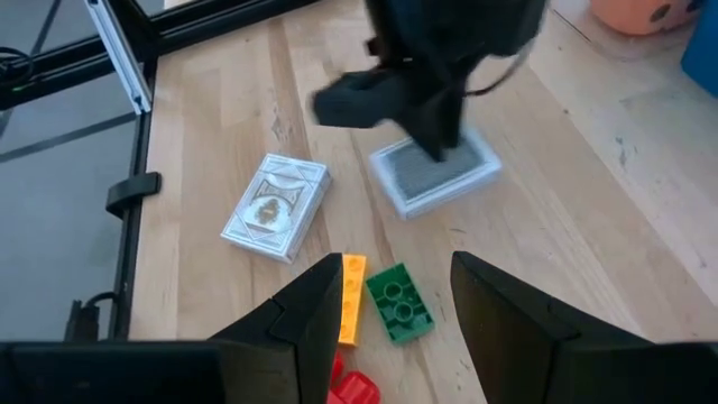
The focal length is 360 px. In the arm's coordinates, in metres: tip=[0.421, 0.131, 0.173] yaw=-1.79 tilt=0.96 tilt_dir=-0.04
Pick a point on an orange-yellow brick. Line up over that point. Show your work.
Orange-yellow brick: at (355, 262)
Spot straight below the gripper: (436, 361)
Offset right in the picture ≈ -0.051 m
Offset up in the picture ≈ 0.068 m
Picture right, in the arm's axes = (cos(yaw), sin(yaw)) = (cos(-1.79), sin(-1.79)) = (-0.217, -0.976)
Picture up, in the arm's axes = (-sin(yaw), cos(yaw)) = (0.976, -0.217)
Move = offset right × picture right + offset up × picture up = -0.051 × (-0.217, -0.976) + 0.068 × (0.976, -0.217) = (0.077, 0.035) m
New position = tip + move = (0.421, 0.131) + (0.077, 0.035) = (0.498, 0.166) m
Distance to move = √(0.077² + 0.035²) = 0.085 m
Lined up before the move (within 0.02 m)? 0.085 ≥ 0.02, so no
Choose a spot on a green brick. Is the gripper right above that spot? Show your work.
Green brick: at (407, 320)
Spot straight below the gripper: (436, 361)
Offset right in the picture ≈ -0.014 m
Offset up in the picture ≈ 0.022 m
Picture right, in the arm's axes = (cos(yaw), sin(yaw)) = (cos(-1.79), sin(-1.79)) = (-0.217, -0.976)
Picture up, in the arm's axes = (-sin(yaw), cos(yaw)) = (0.976, -0.217)
Move = offset right × picture right + offset up × picture up = -0.014 × (-0.217, -0.976) + 0.022 × (0.976, -0.217) = (0.025, 0.009) m
New position = tip + move = (0.421, 0.131) + (0.025, 0.009) = (0.446, 0.140) m
Distance to move = √(0.025² + 0.009²) = 0.027 m
Lined up (within 0.02 m)? 0.027 ≥ 0.02, so no
